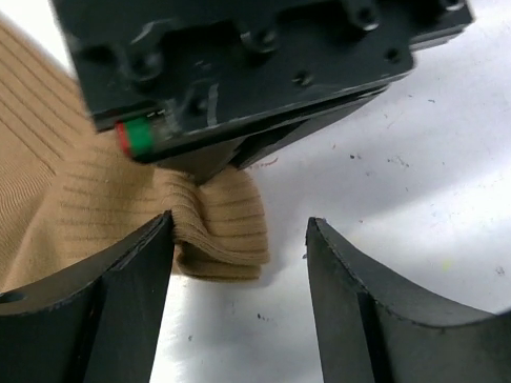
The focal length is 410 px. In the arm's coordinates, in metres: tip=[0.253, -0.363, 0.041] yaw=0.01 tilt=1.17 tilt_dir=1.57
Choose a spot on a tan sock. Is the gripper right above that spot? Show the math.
Tan sock: pixel (43, 190)
Going straight down, the gripper lands at: (239, 226)
Offset right in the picture: about -0.086 m
Offset up in the picture: about 0.019 m
Picture right, in the arm's axes = (cos(yaw), sin(yaw)) = (cos(0.01), sin(0.01)) = (1.000, 0.010)
Picture up, in the arm's axes = (-sin(yaw), cos(yaw)) = (-0.010, 1.000)
Move = offset right * picture right + offset up * picture up = -0.086 * (1.000, 0.010) + 0.019 * (-0.010, 1.000) = (-0.086, 0.018) m
Goal = tip + move = (0.253, -0.363) + (-0.086, 0.018) = (0.167, -0.345) m
Length of the move = sqrt((-0.086)^2 + 0.018^2) = 0.088 m
Lined up (within 0.02 m)? 0.088 >= 0.02, so no
